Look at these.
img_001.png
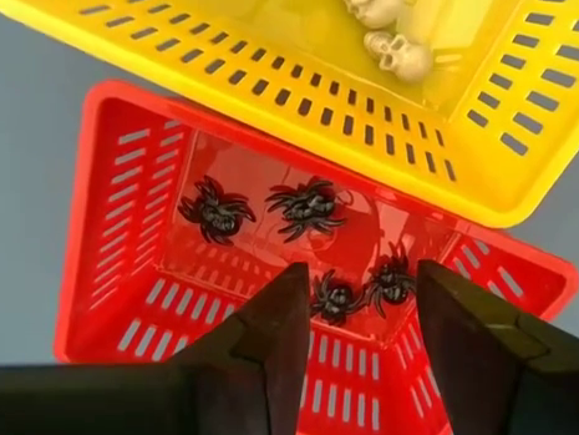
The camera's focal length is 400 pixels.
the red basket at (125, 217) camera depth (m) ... 0.15
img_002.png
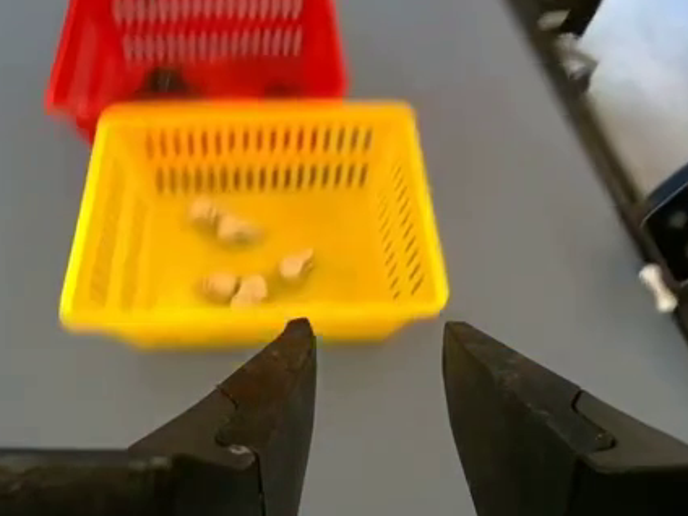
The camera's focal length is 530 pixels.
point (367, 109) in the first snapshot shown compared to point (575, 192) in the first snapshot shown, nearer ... point (367, 109) in the first snapshot shown
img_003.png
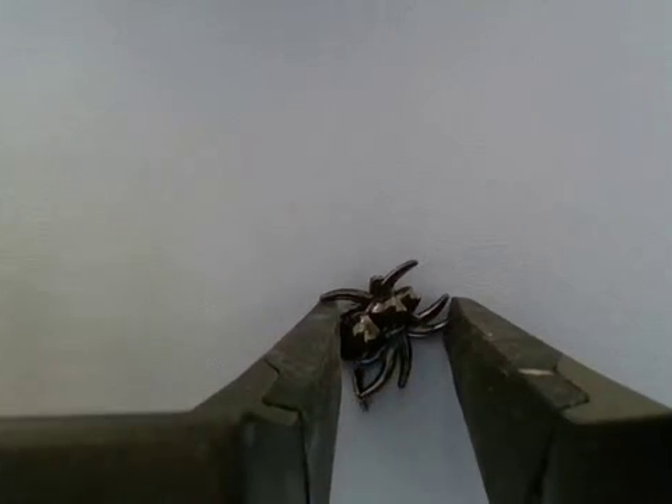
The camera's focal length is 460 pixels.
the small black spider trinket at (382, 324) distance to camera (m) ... 0.10
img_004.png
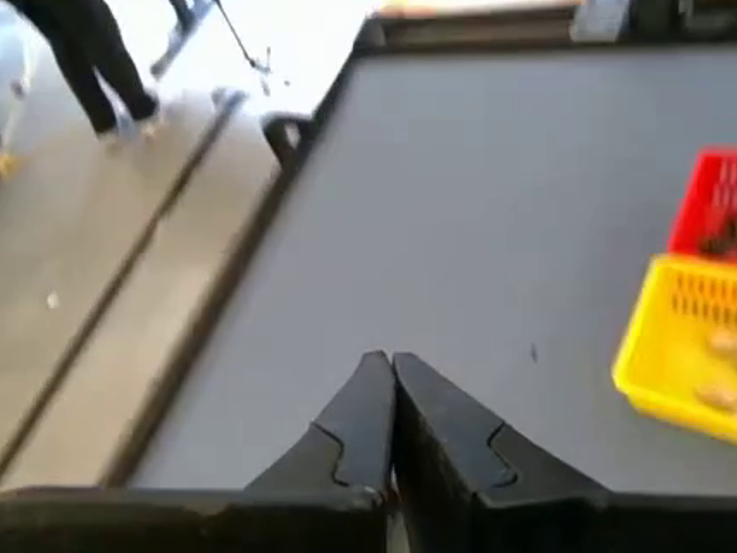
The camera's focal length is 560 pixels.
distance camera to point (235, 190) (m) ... 2.07
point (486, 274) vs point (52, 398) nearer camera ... point (486, 274)
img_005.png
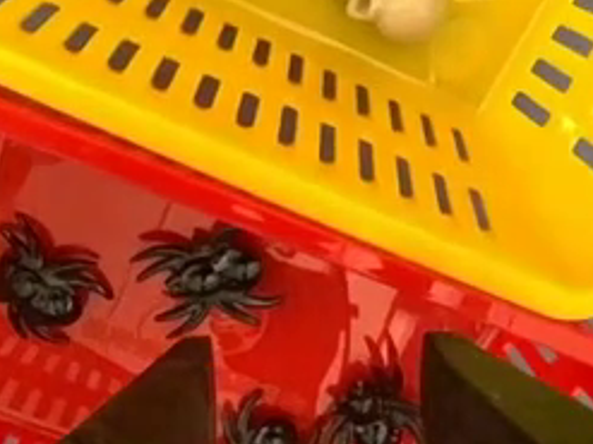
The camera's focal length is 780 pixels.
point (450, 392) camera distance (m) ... 0.09
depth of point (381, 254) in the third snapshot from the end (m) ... 0.11
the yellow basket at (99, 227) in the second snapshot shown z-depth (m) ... 0.23
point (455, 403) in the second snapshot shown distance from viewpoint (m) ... 0.10
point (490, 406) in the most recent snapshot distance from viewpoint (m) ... 0.08
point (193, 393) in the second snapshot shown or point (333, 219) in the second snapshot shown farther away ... point (333, 219) in the second snapshot shown
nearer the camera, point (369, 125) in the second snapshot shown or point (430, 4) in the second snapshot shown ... point (369, 125) in the second snapshot shown
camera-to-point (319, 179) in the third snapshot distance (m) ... 0.11
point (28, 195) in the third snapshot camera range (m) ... 0.12
